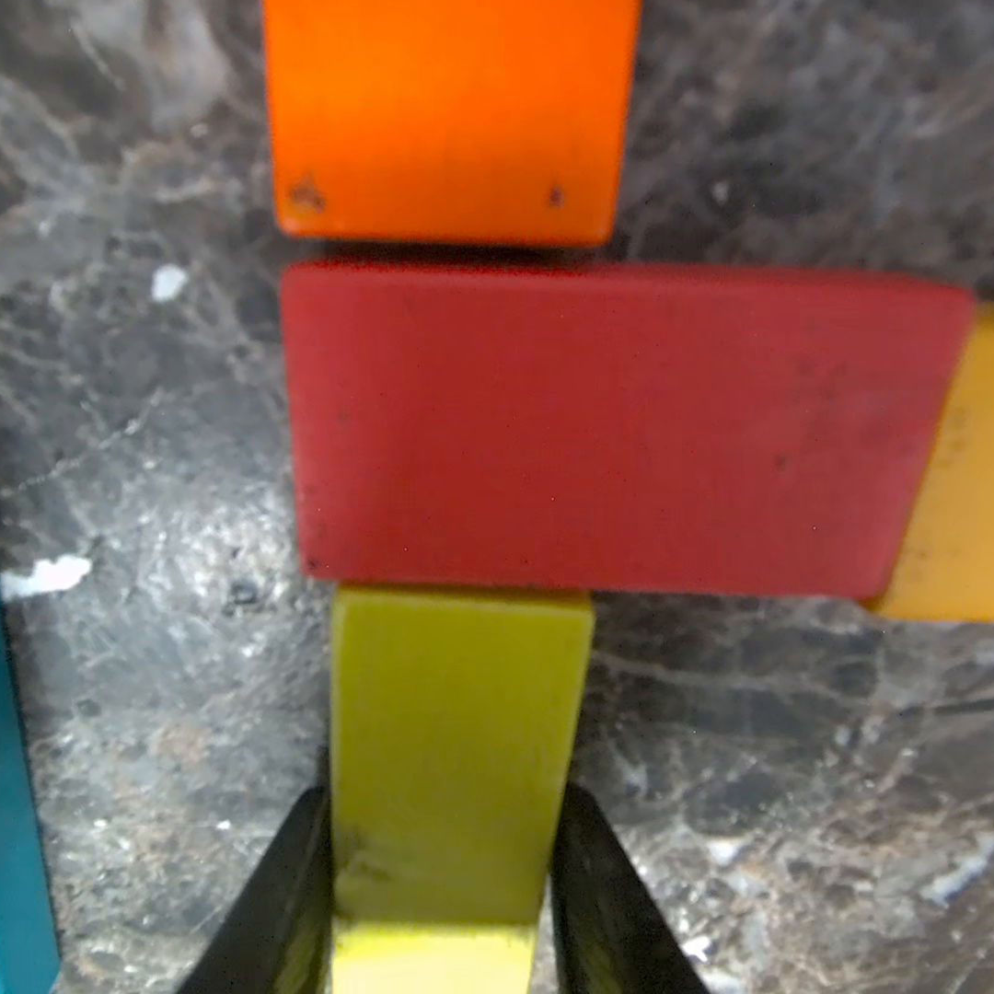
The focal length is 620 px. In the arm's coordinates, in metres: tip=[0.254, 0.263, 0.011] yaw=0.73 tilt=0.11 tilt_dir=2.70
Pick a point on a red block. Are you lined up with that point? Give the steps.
Red block: at (615, 429)
Where the gripper would land: (441, 806)
Gap right in the image: about 0.018 m
Gap up in the image: about 0.062 m
Image right, in the arm's axes = (cos(yaw), sin(yaw)) = (cos(0.73), sin(0.73)) = (0.745, 0.667)
Image up, in the arm's axes = (-sin(yaw), cos(yaw)) = (-0.667, 0.745)
Move = gap right * image right + gap up * image up = 0.018 * (0.745, 0.667) + 0.062 * (-0.667, 0.745) = (-0.028, 0.058) m
New position = tip + move = (0.254, 0.263) + (-0.028, 0.058) = (0.226, 0.321) m
Distance to move = sqrt((-0.028)^2 + 0.058^2) = 0.064 m
Lined up (within 0.02 m)? 0.064 >= 0.02, so no
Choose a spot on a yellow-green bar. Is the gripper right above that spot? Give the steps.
Yellow-green bar: at (456, 712)
Where the gripper would land: (441, 806)
Gap right in the image: about 0.002 m
Gap up in the image: about 0.029 m
Image right, in the arm's axes = (cos(yaw), sin(yaw)) = (cos(0.73), sin(0.73)) = (0.745, 0.667)
Image up, in the arm's axes = (-sin(yaw), cos(yaw)) = (-0.667, 0.745)
Move = gap right * image right + gap up * image up = 0.002 * (0.745, 0.667) + 0.029 * (-0.667, 0.745) = (-0.018, 0.023) m
New position = tip + move = (0.254, 0.263) + (-0.018, 0.023) = (0.236, 0.286) m
Distance to move = sqrt((-0.018)^2 + 0.023^2) = 0.029 m
Lined up (within 0.02 m)? 0.029 >= 0.02, so no
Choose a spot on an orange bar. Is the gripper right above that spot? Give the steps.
Orange bar: at (446, 63)
Where the gripper would land: (441, 806)
Gap right in the image: about 0.001 m
Gap up in the image: about 0.091 m
Image right, in the arm's axes = (cos(yaw), sin(yaw)) = (cos(0.73), sin(0.73)) = (0.745, 0.667)
Image up, in the arm's axes = (-sin(yaw), cos(yaw)) = (-0.667, 0.745)
Move = gap right * image right + gap up * image up = 0.001 * (0.745, 0.667) + 0.091 * (-0.667, 0.745) = (-0.060, 0.068) m
New position = tip + move = (0.254, 0.263) + (-0.060, 0.068) = (0.194, 0.331) m
Distance to move = sqrt((-0.060)^2 + 0.068^2) = 0.091 m
Lined up (within 0.02 m)? 0.091 >= 0.02, so no
